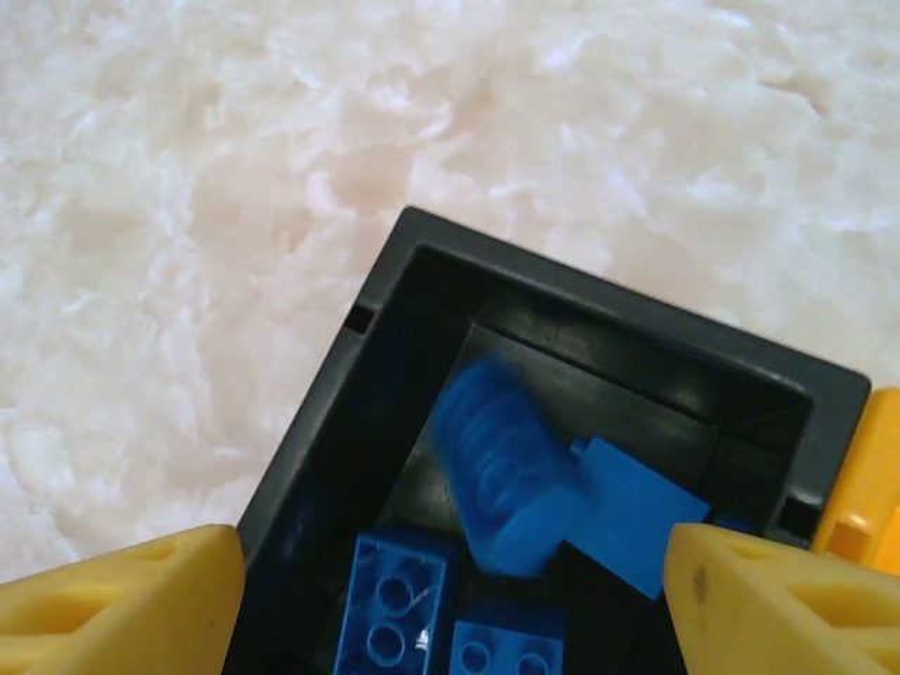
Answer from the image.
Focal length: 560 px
With y measured downward from the top of the image, whose center has the higher y number, the blue brick at (633, 512) or the blue lego at (501, 639)?
A) the blue brick
B) the blue lego
=> B)
Which vertical edge of the picture, left or right, is nearest to the black container at (748, 421)?
A) right
B) left
=> A)
Trimming the picture strip by strip from its top, does the blue brick at (633, 512) survive longer than the blue lego at (501, 639)?
A) yes
B) no
=> B)
If the right half of the photo were blacked out, could you still see the part of the black container at (748, 421)?
A) yes
B) no
=> B)
